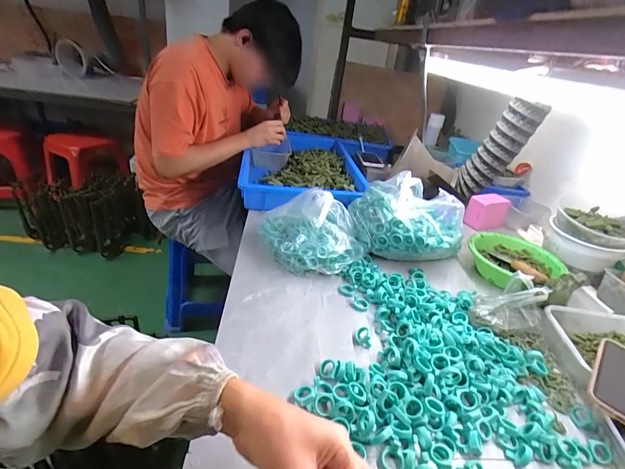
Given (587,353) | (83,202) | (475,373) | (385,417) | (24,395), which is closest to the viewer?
(24,395)

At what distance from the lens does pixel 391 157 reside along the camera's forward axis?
1.393 metres

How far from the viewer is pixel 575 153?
1014 mm

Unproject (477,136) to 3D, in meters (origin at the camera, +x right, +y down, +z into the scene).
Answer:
(0.767, -0.457, 1.585)

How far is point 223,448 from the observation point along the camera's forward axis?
39.7cm

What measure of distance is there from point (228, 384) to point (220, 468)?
0.506ft

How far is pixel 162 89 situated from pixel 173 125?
0.106 meters

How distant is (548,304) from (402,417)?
1.280 ft

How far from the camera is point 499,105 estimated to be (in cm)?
142.3

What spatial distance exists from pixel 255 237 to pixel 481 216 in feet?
2.195

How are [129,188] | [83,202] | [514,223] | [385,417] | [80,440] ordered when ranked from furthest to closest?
[129,188], [83,202], [514,223], [385,417], [80,440]

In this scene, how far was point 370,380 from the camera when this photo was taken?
48.6 centimetres

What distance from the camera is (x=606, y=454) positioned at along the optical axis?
44.7cm

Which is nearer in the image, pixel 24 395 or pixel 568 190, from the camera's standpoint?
pixel 24 395

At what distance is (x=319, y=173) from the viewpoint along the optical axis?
1.115 metres

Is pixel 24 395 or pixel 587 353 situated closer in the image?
pixel 24 395

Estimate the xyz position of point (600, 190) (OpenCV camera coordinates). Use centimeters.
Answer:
(82.1, -12.6, 97.3)

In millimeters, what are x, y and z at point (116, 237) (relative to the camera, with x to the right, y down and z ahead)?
(-1123, 19, 1960)

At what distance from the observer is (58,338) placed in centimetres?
30.0

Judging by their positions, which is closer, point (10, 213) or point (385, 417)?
point (385, 417)

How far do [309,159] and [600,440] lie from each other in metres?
0.991

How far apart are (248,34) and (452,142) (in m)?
0.909

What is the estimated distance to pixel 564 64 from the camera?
52.9cm
